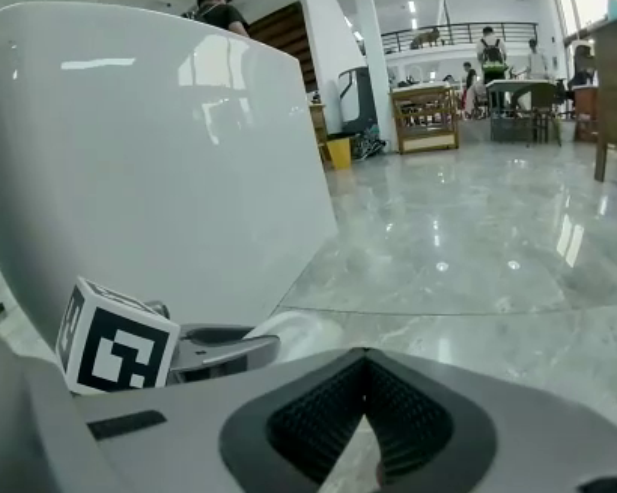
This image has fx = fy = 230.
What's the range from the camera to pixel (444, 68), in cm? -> About 443.4 cm.
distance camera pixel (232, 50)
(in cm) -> About 37.3 cm.
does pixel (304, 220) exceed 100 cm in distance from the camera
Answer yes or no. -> No.
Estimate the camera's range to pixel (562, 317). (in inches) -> About 8.2 in.
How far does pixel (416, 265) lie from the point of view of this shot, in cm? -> About 46.9 cm.
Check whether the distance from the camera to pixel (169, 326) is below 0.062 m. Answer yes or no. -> No.
